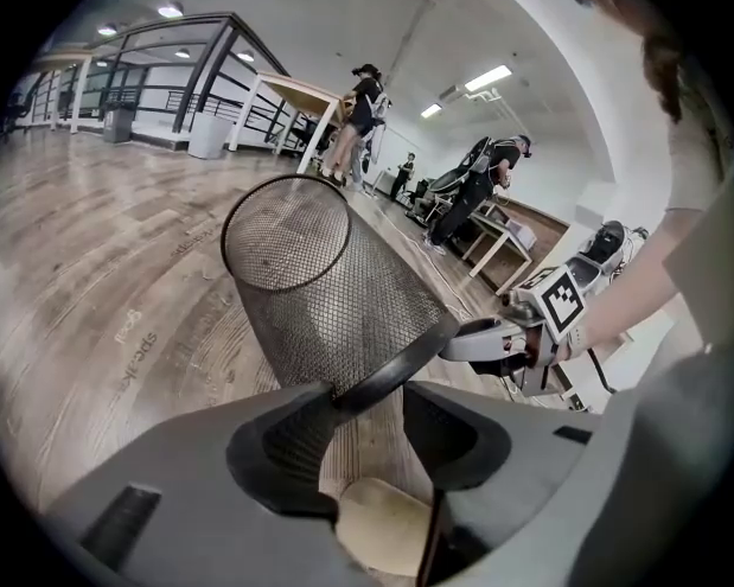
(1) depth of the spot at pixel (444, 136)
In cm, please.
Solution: It's about 453.3 cm away.
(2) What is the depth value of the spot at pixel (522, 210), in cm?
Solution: Roughly 228.8 cm from the viewpoint.
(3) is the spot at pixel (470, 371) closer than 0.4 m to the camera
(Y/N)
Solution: N
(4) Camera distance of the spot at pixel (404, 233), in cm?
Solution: I'd say 179.3 cm.
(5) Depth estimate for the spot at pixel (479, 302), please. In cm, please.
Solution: Somewhere near 132.1 cm.
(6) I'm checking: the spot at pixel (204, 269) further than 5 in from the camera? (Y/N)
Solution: Y
